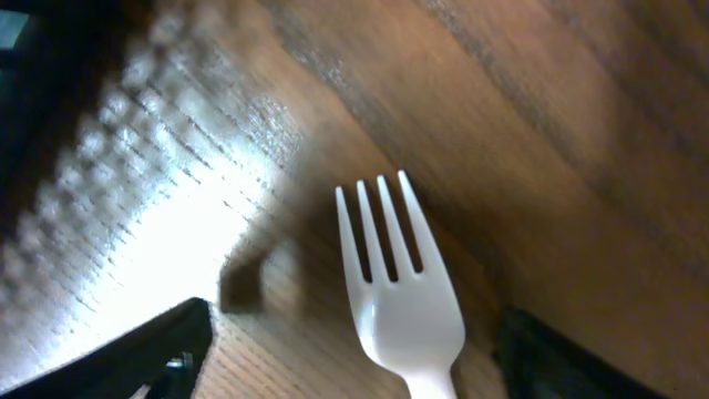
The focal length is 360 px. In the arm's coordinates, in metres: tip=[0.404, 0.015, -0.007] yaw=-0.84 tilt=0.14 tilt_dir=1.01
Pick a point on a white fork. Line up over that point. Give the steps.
White fork: at (396, 294)
Where the gripper would land: (351, 320)
Gap right in the image ≈ 0.012 m
Gap up in the image ≈ 0.010 m
Image right, in the arm's axes = (cos(yaw), sin(yaw)) = (cos(-0.84), sin(-0.84)) = (0.667, -0.745)
Image up, in the arm's axes = (-sin(yaw), cos(yaw)) = (0.745, 0.667)
Move = gap right · image right + gap up · image up = 0.012 · (0.667, -0.745) + 0.010 · (0.745, 0.667) = (0.015, -0.002) m
Target = tip + move = (0.404, 0.015) + (0.015, -0.002) = (0.419, 0.013) m
Distance to move = √(0.015² + (-0.002)²) = 0.015 m
Lined up before moving (within 0.02 m)? 0.015 < 0.02, so yes
